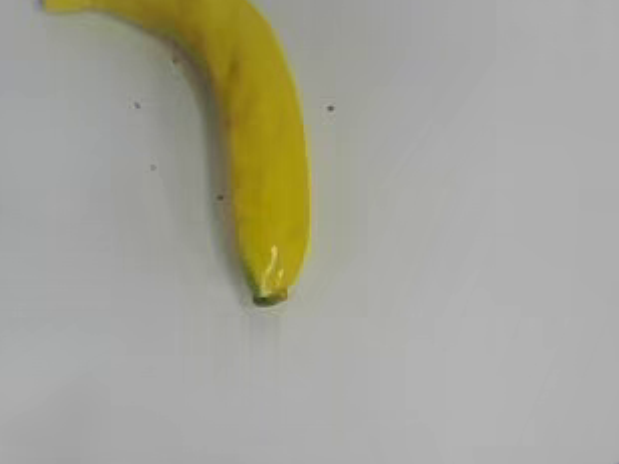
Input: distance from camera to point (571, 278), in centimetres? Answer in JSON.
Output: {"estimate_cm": 43.7}
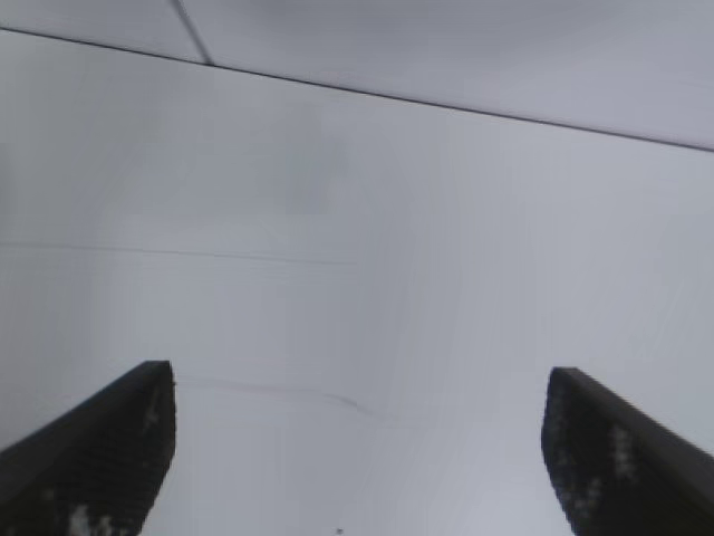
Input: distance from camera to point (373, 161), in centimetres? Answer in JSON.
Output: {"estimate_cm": 32.5}
